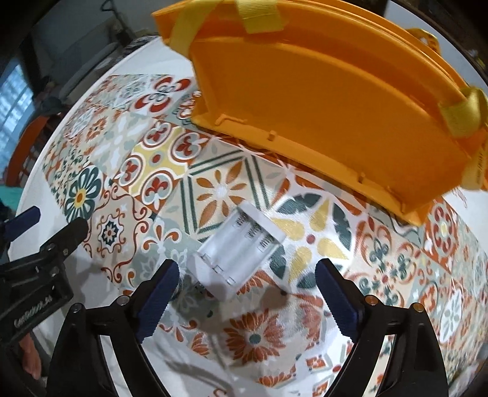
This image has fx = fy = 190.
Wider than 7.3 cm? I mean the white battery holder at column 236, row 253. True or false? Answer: False.
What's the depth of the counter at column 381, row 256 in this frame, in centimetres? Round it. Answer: 15
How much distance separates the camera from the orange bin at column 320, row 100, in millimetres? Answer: 105
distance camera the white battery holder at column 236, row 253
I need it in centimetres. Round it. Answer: 15
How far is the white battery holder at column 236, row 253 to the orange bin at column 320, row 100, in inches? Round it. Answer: 5
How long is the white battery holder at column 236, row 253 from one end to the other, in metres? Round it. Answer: 0.07
